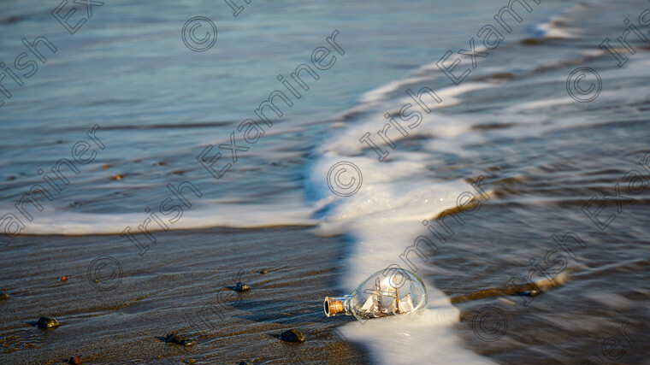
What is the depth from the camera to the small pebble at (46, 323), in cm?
318.8
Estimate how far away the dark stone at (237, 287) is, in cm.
355.3
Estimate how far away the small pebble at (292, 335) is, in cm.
301.0
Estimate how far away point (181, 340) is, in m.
3.00
